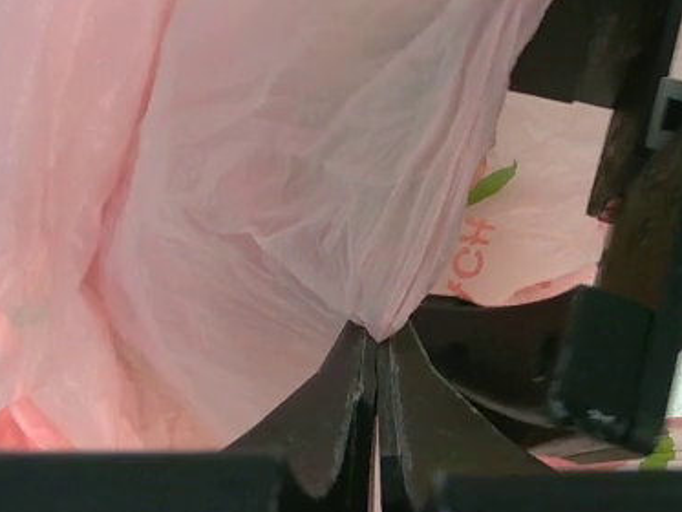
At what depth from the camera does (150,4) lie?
263 millimetres

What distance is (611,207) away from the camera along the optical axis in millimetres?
177

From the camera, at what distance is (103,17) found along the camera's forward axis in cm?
26.3

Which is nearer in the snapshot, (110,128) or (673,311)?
(673,311)

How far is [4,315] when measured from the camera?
278mm

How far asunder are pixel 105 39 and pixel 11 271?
94 millimetres

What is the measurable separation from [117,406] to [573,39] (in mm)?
213

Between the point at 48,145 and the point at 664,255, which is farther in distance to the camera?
the point at 48,145

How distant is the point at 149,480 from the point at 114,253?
25.8 cm

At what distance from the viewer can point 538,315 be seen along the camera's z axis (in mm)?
126

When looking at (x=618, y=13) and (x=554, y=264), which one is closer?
(x=618, y=13)

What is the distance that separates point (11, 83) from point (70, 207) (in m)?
0.050

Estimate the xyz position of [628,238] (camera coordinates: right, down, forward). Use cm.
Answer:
(5.9, -0.4, 14.3)

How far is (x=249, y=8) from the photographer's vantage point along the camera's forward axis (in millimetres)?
256

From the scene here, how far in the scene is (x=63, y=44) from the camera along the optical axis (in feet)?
0.861

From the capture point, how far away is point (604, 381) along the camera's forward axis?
0.350 ft

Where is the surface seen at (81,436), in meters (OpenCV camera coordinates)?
(-0.099, 0.069, 0.281)
